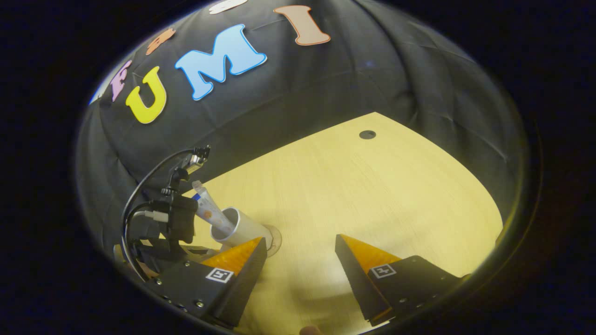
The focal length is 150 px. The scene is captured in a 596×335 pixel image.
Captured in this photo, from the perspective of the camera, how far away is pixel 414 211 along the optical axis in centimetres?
20.8

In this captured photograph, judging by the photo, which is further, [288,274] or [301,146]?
[301,146]

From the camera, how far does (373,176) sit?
1.016 ft

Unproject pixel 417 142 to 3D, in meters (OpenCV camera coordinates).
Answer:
(0.343, -0.096, 0.321)

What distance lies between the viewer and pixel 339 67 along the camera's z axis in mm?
414

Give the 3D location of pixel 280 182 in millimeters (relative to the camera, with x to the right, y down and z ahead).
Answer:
(-51, 34, 415)

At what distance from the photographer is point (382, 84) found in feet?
1.481

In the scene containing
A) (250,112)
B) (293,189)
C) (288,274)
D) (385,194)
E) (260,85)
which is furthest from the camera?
(250,112)

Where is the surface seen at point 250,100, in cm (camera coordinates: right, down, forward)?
(-18.0, -30.8, 48.6)

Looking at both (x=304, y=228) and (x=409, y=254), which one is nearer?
(x=409, y=254)

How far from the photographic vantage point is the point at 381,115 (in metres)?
0.506

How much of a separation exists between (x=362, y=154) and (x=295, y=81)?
375 mm

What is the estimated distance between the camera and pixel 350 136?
0.463 m

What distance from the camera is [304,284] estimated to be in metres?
0.182

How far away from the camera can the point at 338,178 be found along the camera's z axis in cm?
34.4

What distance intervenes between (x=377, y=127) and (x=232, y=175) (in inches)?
22.99

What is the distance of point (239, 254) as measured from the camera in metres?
0.108

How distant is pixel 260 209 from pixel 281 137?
0.364 metres

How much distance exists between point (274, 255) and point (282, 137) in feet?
1.626

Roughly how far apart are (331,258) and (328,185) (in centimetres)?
18.6

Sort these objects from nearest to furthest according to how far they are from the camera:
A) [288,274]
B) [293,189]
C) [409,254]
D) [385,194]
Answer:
[409,254]
[288,274]
[385,194]
[293,189]

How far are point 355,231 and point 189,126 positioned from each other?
2.414 ft

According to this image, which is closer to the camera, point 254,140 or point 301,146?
point 301,146
